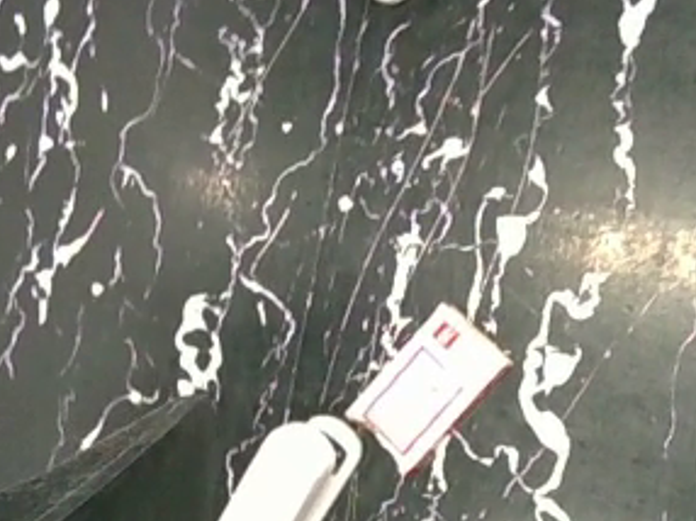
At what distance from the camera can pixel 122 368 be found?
0.48m

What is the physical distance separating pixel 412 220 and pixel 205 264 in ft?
0.35

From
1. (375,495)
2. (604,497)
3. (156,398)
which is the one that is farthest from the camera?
(156,398)

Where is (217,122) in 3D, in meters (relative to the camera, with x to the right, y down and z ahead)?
(-0.062, -0.067, 0.479)

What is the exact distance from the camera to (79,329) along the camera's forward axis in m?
0.49

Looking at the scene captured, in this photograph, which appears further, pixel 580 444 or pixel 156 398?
pixel 156 398

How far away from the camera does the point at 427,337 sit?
41.7 cm

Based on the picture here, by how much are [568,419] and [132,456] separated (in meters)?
0.31

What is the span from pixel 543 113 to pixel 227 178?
15.6 centimetres

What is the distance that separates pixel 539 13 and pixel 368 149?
99 millimetres

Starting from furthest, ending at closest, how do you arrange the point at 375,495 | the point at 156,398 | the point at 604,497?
the point at 156,398 > the point at 375,495 > the point at 604,497

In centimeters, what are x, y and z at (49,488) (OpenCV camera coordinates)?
(-3.2, 2.5, 10.8)

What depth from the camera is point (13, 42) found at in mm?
528

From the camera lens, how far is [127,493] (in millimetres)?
113

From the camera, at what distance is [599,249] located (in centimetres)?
40.6

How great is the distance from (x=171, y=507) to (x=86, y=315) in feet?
1.24

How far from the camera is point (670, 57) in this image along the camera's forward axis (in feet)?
1.32

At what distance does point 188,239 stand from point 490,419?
17.2cm

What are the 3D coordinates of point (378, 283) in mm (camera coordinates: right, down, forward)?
(15, 11, 440)

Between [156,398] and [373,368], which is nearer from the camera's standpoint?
[373,368]

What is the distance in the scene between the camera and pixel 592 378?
401 millimetres

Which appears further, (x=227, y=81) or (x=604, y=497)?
(x=227, y=81)

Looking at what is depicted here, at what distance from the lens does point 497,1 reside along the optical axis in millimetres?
435
